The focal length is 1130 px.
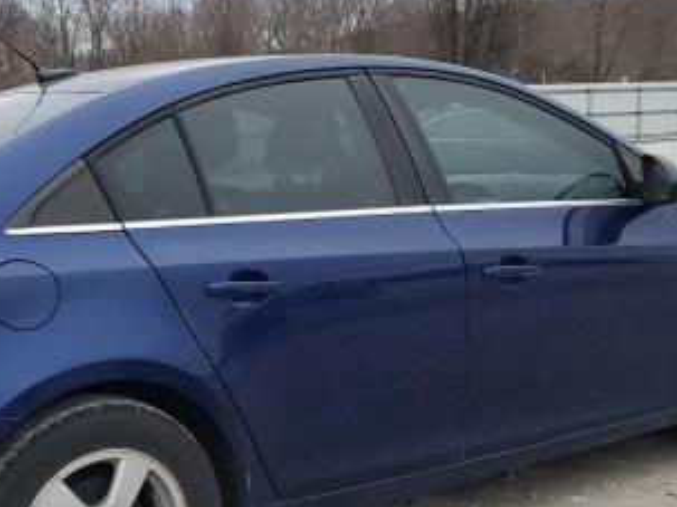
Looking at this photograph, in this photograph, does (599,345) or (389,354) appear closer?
(389,354)

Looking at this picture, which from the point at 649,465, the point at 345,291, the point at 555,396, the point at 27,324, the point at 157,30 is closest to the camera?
the point at 27,324

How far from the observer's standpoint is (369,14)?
55.5 meters

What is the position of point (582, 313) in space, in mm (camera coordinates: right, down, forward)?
(793, 202, 3801)

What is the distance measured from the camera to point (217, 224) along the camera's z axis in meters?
3.04

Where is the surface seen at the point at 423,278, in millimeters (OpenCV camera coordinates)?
(246, 74, 3355)

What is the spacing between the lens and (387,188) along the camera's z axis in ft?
11.3

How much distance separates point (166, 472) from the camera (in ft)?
9.29

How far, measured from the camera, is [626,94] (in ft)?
107

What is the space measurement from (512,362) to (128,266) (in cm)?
137

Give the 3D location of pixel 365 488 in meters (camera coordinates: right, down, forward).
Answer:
(0.08, 0.69, 3.31)

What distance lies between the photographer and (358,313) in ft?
10.5

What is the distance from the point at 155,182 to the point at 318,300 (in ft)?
1.82

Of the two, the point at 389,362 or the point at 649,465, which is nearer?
the point at 389,362

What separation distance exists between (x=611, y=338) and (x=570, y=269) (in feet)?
1.08

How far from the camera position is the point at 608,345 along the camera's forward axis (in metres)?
3.91

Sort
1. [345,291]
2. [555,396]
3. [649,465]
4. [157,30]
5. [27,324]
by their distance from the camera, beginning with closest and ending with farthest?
[27,324] < [345,291] < [555,396] < [649,465] < [157,30]

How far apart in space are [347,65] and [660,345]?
1.53 metres

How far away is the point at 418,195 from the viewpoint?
3.48m

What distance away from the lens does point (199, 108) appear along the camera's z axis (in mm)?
3164

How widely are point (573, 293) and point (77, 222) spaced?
1723mm

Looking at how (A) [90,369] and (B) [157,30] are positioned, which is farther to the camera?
(B) [157,30]

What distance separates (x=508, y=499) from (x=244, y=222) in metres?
1.63
